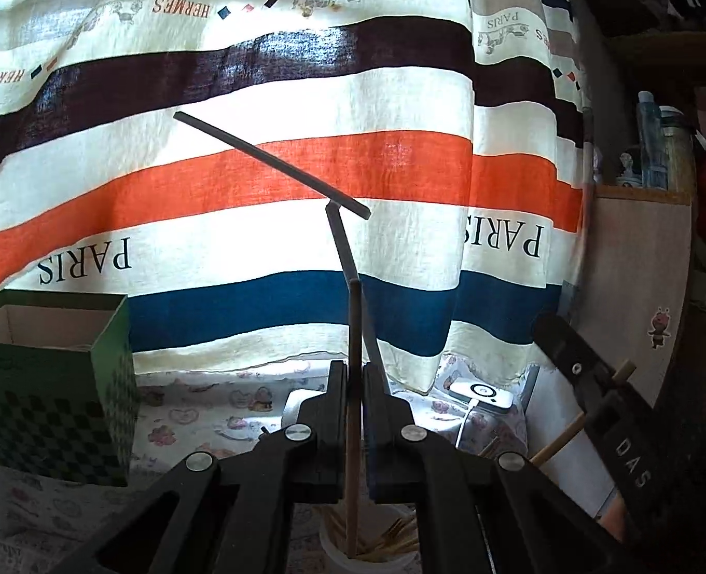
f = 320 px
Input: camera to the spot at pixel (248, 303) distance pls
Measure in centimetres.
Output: about 33.5 cm
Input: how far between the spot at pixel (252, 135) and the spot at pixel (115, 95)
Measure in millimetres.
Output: about 148 mm
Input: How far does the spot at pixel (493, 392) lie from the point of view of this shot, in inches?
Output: about 16.7 in
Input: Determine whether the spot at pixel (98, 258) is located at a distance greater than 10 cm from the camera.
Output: yes
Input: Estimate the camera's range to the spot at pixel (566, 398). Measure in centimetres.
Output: about 36.3 cm
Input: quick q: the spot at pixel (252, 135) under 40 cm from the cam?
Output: yes
